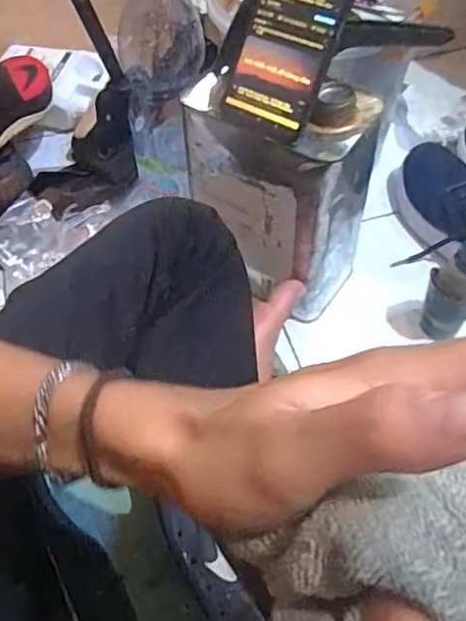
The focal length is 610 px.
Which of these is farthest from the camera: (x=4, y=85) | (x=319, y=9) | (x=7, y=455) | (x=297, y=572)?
(x=4, y=85)

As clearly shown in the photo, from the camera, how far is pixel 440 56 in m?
0.969

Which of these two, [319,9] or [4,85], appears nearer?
[319,9]

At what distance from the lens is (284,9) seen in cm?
47.3

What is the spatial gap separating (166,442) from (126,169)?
22.68 inches

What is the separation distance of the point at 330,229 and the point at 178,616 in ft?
1.111

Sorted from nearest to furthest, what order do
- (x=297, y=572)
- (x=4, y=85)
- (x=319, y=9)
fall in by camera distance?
(x=297, y=572), (x=319, y=9), (x=4, y=85)

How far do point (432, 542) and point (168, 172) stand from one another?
0.556 meters

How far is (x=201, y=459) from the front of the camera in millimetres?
204

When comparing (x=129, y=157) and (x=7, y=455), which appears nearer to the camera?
(x=7, y=455)

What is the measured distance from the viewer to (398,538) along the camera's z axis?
0.165 meters

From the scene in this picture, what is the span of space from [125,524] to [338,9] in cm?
40.3

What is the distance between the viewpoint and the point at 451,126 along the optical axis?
825 mm

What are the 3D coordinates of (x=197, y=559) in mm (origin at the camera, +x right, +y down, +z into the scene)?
(-22, 142, 372)

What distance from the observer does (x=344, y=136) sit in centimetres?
51.1

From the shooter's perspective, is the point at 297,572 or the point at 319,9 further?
the point at 319,9

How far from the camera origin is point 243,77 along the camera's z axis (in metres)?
0.501

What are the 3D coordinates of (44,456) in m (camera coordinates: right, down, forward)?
(-0.076, 0.057, 0.245)

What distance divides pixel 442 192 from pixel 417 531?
0.611m

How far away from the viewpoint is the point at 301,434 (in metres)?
0.172

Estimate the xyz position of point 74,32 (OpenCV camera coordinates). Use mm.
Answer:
(-253, -443, 905)

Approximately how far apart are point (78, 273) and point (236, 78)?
21.3cm

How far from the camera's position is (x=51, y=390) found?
0.243m
